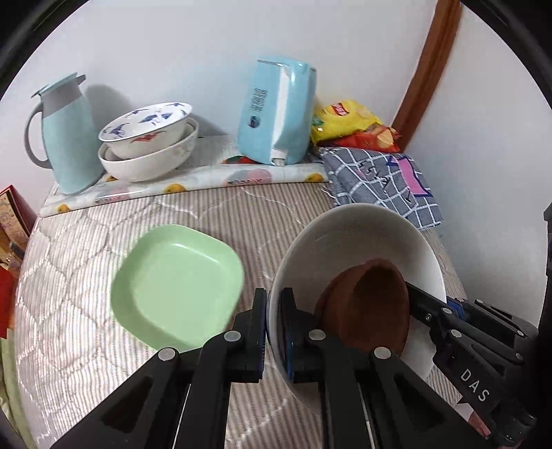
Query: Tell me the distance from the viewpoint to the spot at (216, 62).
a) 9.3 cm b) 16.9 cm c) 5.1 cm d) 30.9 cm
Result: d
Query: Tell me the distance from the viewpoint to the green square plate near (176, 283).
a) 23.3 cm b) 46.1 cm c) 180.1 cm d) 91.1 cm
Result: a
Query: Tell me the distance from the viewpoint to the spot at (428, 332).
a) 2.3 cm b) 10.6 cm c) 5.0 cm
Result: b
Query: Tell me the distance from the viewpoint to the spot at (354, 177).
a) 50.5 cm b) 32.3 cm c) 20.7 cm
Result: b
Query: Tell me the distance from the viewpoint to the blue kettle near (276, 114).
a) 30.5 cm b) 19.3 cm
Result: a
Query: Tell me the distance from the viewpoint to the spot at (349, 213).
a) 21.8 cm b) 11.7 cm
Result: b
